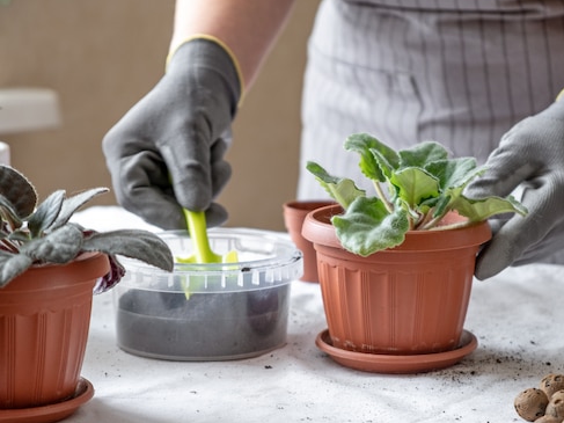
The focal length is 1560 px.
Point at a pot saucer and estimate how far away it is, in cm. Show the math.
Position in the image: (397, 359)
Edges: (317, 347), (477, 345)
Size in the image = sqrt((477 - 317)**2 + (347 - 345)**2) = 160 px
Physical size ~ 11.4 cm
Depth = focal length * physical size / size in the image = 1560 * 11.4 / 160 = 111.2 cm
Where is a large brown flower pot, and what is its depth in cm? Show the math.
Position in the image: (397, 290)
Edges: (321, 287), (469, 294)
Size in the image = sqrt((469 - 321)**2 + (294 - 287)**2) = 148 px
Physical size ~ 10.6 cm
Depth = focal length * physical size / size in the image = 1560 * 10.6 / 148 = 111.7 cm
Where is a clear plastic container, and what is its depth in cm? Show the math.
Position in the image: (210, 298)
Edges: (117, 326), (300, 272)
Size in the image = sqrt((300 - 117)**2 + (326 - 272)**2) = 191 px
Physical size ~ 14.1 cm
Depth = focal length * physical size / size in the image = 1560 * 14.1 / 191 = 115.2 cm
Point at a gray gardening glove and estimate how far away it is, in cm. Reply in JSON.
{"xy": [548, 175], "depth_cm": 120.8}
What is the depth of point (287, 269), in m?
1.173
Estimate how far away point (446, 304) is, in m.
1.119
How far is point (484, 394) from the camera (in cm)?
107.1
